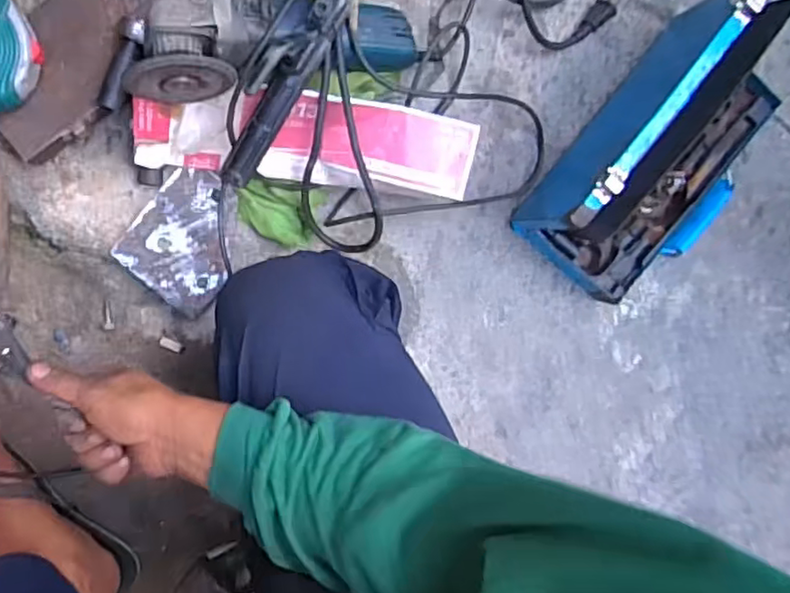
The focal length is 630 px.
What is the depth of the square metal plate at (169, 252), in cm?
65.8
